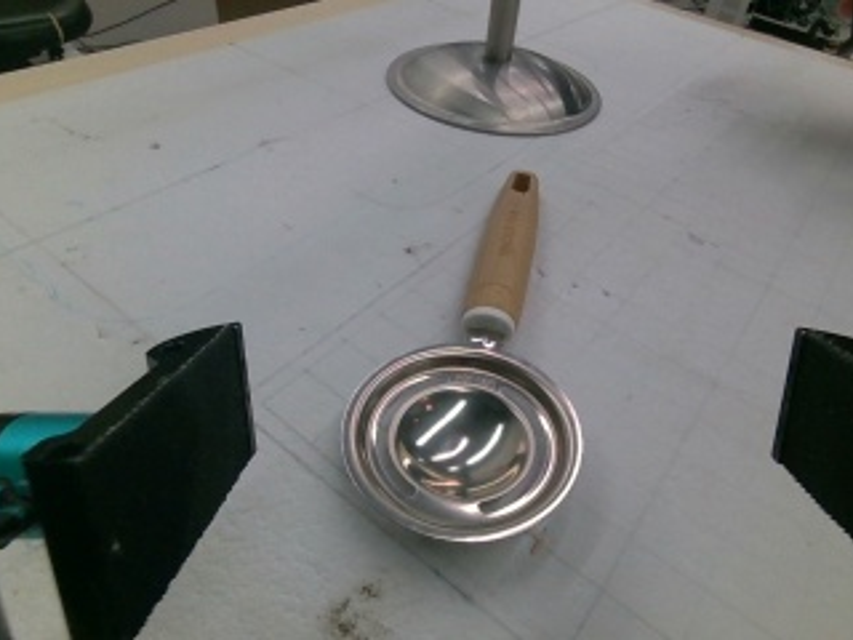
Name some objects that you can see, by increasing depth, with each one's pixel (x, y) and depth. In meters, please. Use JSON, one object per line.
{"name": "metal ladle with wooden handle", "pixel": [451, 444], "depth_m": 0.176}
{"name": "round metal stand", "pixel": [497, 86], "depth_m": 0.383}

